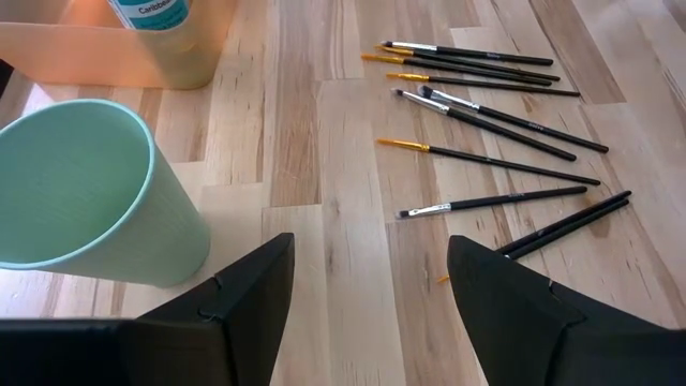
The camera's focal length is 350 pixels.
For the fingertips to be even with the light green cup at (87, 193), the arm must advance 8.9 centimeters.
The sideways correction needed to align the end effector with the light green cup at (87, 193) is 15.9 centimeters left.
